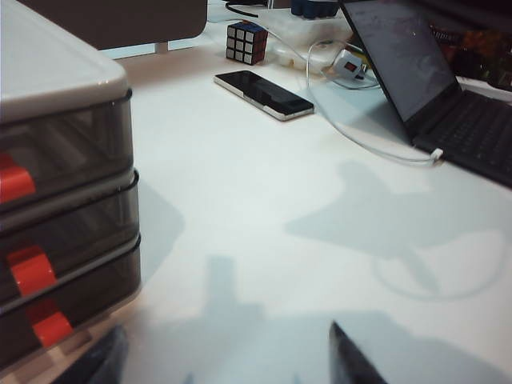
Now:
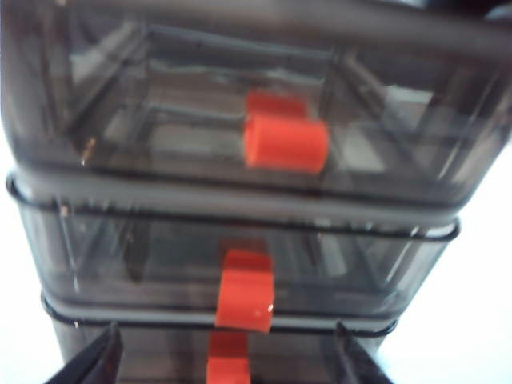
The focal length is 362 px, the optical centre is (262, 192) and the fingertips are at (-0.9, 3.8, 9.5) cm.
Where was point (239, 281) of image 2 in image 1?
[23, 268]
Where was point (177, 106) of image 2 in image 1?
out of view
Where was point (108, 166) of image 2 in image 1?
out of view
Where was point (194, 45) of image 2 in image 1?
out of view
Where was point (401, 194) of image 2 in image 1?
[100, 173]
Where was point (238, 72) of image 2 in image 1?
out of view
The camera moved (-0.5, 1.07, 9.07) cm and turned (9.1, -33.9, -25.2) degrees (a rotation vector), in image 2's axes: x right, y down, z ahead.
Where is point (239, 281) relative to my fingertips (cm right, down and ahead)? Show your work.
Match in image 1: (23, 268)
Lens distortion: small
Corrected for the turn = (23, 268) rotated by (-9.1, 33.9, 25.2) degrees = (238, 259)
Parallax in y = 259 - 281 = -22 px
Pixels from centre = 259 - 192 = 67 px
Depth = (focal length * move down - pixels from centre * move ahead) / parallax = (362 * 1.07 - 67 * 9.07) / (-22) = (387.34 - 607.69) / (-22) = -220.35 / (-22) = 10.0 cm
Right of the camera = (x - centre x) * depth / focal length = (239 - 262) * 10.0 / 362 = -0.6 cm
Down from the camera = (y - centre y) * depth / focal length = (281 - 192) * 10.0 / 362 = 2.5 cm
From the fingertips = (right, down, depth) - fingertips = (-0.6, 2.5, 10.0) - (-0.9, 3.8, 9.5) = (0.3, -1.3, 0.5) cm
Between the fingers? maybe
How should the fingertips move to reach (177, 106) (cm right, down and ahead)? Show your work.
Match in image 1: out of view, so can't triangulate
Depth by eye ≈ 8.6 cm
Right of the camera = (x - centre x) * depth / focal length = (177 - 262) * 8.6 / 362 = -2.0 cm
Down from the camera = (y - centre y) * depth / focal length = (106 - 192) * 8.6 / 362 = -2.0 cm
From the fingertips = (right, down, depth) - fingertips = (-2.0, -2.0, 8.6) - (-0.9, 3.8, 9.5) = (-1.1, -5.8, -0.9) cm
Between the fingers? no
